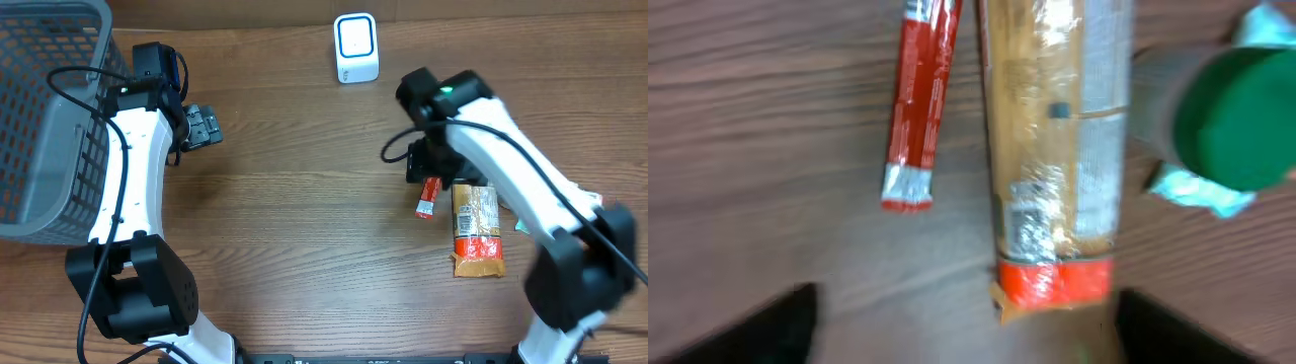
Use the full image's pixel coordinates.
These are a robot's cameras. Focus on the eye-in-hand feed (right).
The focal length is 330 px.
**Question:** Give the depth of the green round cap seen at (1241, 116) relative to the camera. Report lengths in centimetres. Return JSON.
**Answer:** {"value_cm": 14.1}

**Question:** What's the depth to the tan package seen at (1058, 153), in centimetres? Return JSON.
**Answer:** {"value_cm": 18.9}

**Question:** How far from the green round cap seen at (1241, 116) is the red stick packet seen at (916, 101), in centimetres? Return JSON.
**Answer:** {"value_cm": 15.6}

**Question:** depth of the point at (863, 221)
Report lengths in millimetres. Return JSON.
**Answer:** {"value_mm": 225}

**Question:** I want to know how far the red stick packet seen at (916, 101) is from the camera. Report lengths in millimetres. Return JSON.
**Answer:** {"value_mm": 188}

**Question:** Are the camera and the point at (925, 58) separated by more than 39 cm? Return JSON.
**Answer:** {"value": false}

